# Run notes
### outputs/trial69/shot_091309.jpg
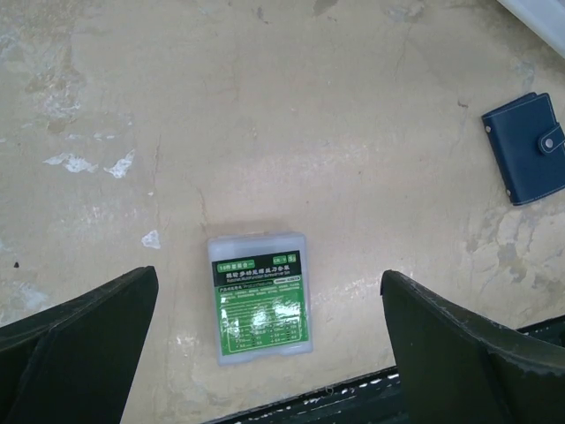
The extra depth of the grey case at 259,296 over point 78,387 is 22.9cm.
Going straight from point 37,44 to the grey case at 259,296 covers 28.6cm.
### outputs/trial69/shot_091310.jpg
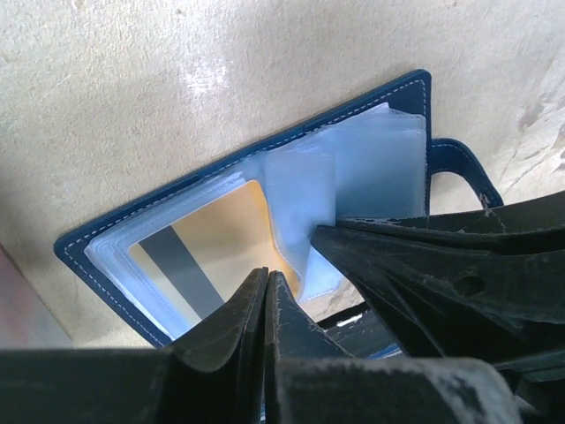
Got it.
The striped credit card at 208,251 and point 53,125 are 7.0cm apart.
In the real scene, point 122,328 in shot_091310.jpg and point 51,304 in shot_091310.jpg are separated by 3.5cm, point to point.
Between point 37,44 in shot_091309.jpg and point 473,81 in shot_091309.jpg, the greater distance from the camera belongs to point 473,81 in shot_091309.jpg.
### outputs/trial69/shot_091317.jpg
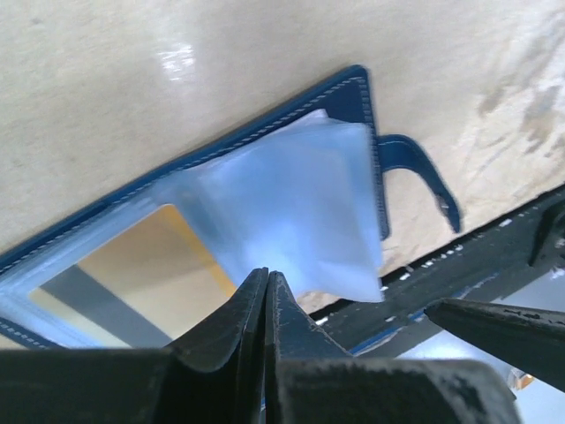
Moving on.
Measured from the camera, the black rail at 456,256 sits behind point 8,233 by 14.6cm.
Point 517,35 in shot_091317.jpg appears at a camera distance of 16.6cm.
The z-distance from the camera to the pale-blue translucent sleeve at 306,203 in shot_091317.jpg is 15.3cm.
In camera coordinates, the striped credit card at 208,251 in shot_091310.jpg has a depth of 15.5cm.
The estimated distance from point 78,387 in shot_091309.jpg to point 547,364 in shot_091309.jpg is 10.1cm.
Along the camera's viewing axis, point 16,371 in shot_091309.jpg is 7.1cm out.
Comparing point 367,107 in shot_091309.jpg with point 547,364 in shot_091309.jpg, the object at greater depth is point 367,107 in shot_091309.jpg.
